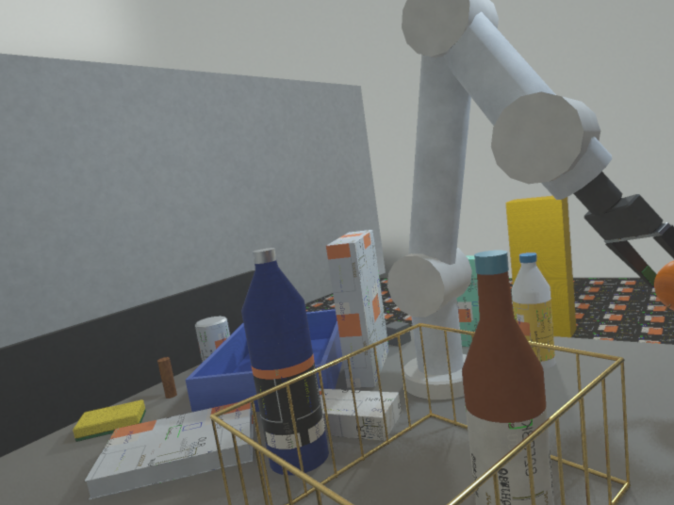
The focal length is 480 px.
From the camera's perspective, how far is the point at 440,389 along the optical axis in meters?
0.798

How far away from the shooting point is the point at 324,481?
0.621m

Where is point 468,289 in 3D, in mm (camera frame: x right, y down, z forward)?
(278, 79, 1005)

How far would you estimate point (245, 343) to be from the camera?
1.189 meters

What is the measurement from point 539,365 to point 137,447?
618 millimetres

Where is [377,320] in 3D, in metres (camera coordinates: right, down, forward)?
(0.085, 0.142, 0.985)

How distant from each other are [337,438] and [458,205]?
41.8 centimetres

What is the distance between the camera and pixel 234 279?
1.478 metres

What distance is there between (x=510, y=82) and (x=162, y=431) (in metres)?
0.742

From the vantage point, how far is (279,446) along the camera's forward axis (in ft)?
2.142

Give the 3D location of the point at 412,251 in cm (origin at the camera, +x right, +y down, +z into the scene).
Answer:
(12.9, -0.2, 81.1)

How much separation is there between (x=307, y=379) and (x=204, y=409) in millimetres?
328

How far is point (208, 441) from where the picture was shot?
2.388 ft

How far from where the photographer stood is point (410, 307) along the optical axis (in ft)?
2.655

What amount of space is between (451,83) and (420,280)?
1.013 feet

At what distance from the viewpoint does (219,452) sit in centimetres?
52.8

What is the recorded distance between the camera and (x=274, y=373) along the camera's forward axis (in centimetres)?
63.5

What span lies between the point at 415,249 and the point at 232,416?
41.7 centimetres
